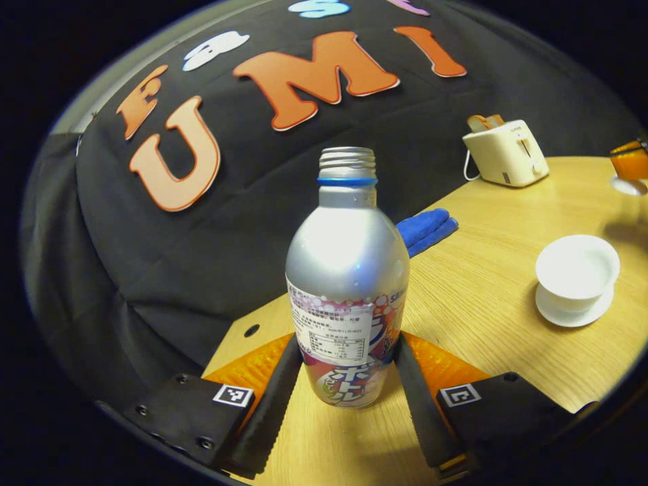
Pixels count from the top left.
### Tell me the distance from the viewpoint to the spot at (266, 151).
~16.4in

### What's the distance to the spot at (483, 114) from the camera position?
~15.2in

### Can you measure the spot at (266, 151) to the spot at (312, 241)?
~16.2in

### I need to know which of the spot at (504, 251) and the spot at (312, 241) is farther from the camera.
The spot at (504, 251)

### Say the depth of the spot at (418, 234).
~14.0in

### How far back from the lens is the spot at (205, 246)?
~19.2in

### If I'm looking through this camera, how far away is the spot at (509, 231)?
~9.3in

